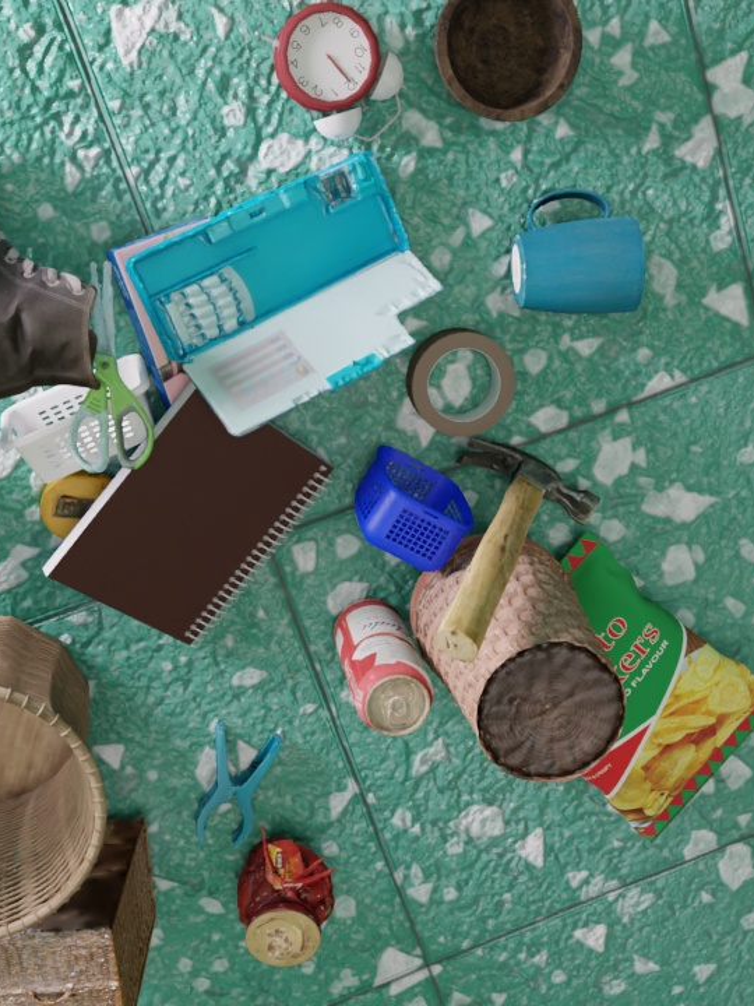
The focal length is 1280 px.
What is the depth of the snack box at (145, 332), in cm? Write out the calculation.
Edges: (112, 249), (169, 407)
Actual span: about 14.0 cm
Apparent span = sqrt((169 - 112)^2 + (407 - 249)^2) = 168 px
Depth = focal length * actual span / apparent span = 1280 * 14.0 / 168 = 106.7 cm
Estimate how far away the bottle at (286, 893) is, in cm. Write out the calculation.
Edges: (283, 837), (283, 967)
Actual span: about 12.3 cm
Apparent span = 967 - 837 = 130 px
Depth = focal length * actual span / apparent span = 1280 * 12.3 / 130 = 121.1 cm
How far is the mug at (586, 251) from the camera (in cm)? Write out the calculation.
Edges: (510, 253), (644, 253)
Actual span: about 11.7 cm
Apparent span = 644 - 510 = 134 px
Depth = focal length * actual span / apparent span = 1280 * 11.7 / 134 = 111.8 cm
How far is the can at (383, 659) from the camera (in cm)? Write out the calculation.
Edges: (356, 601), (408, 733)
Actual span: about 12.6 cm
Apparent span = sqrt((408 - 356)^2 + (733 - 601)^2) = 142 px
Depth = focal length * actual span / apparent span = 1280 * 12.6 / 142 = 113.6 cm
